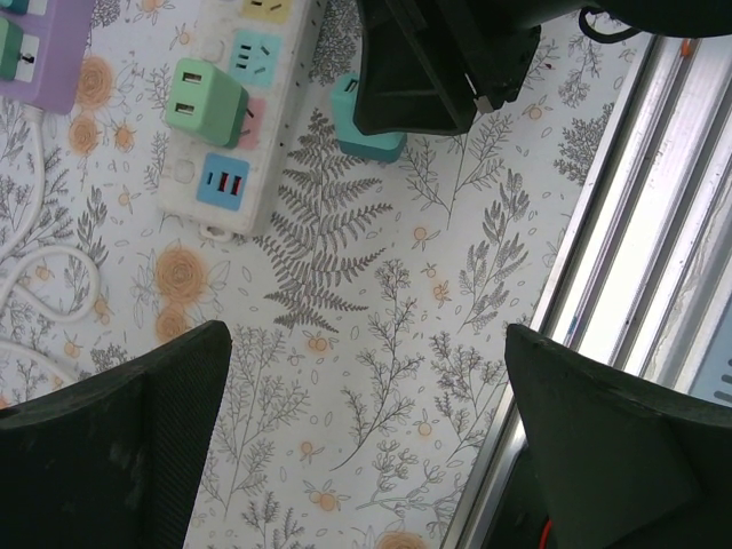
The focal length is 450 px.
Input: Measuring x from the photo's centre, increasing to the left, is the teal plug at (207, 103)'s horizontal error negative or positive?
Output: positive
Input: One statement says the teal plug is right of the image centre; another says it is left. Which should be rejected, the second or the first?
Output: the first
